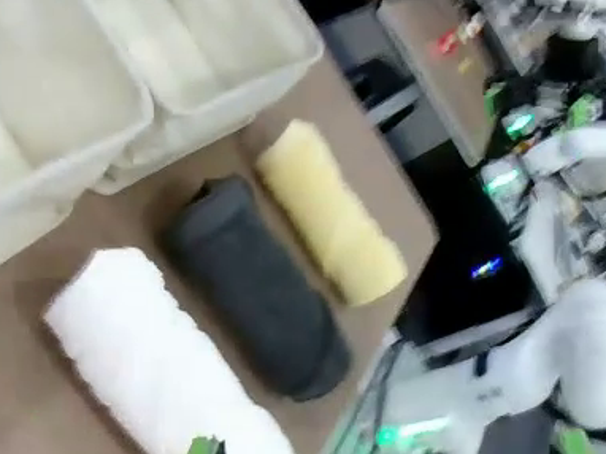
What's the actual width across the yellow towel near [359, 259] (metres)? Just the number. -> 0.075
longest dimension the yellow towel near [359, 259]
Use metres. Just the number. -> 0.209
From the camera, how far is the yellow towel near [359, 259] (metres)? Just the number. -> 0.637
